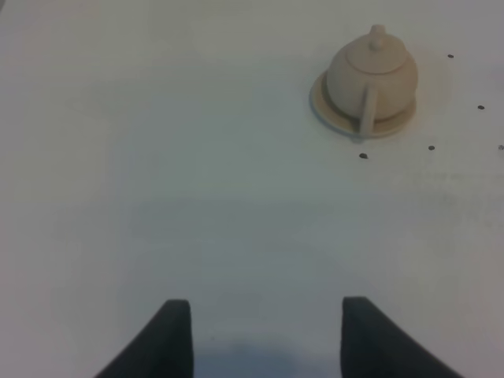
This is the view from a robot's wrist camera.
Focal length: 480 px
**Range to the lid? In centimetres, please. Roughly is fine. Leave out the unit.**
44

**How wide does the hand have to open to take the lid? In centimetres, please. Roughly is fine. Leave out the unit.**
5

